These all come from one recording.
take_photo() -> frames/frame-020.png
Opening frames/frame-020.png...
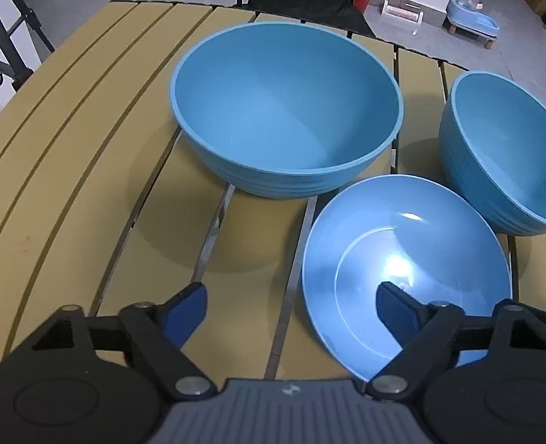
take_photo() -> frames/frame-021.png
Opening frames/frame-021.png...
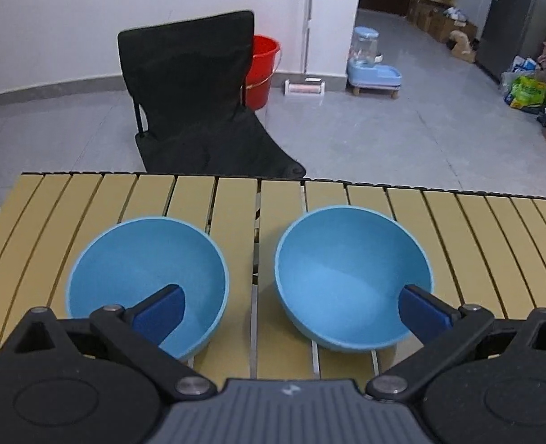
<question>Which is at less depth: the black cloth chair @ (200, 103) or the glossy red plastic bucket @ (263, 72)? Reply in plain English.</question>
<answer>The black cloth chair, I think.</answer>
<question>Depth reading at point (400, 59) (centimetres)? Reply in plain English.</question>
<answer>Estimated at 208.8 cm.</answer>
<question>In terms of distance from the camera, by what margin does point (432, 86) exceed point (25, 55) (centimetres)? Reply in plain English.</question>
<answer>My estimate is 46.1 cm.</answer>
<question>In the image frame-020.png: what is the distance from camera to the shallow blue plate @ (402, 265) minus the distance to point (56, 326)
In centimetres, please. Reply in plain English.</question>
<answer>I'd say 13.5 cm.</answer>
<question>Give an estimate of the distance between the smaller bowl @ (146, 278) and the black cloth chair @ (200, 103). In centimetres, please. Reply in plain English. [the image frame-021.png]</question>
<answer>Around 65.7 cm.</answer>
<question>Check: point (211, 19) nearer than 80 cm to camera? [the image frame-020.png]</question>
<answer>yes</answer>
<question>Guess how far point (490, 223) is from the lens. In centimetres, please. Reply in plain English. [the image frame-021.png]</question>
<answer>Close to 42.2 cm.</answer>
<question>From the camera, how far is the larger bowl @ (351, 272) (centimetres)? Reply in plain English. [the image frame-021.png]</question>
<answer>I'd estimate 35.6 cm.</answer>
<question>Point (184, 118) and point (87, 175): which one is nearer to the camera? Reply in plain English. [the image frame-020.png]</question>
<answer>That's point (184, 118).</answer>
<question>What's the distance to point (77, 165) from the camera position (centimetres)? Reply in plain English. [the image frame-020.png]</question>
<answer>24.1 cm or so.</answer>
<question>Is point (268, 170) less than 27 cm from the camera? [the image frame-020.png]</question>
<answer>yes</answer>
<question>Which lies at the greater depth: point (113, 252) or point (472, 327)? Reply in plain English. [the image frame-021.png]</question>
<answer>Point (113, 252) is further away.</answer>
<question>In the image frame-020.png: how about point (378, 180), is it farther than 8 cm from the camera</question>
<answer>yes</answer>
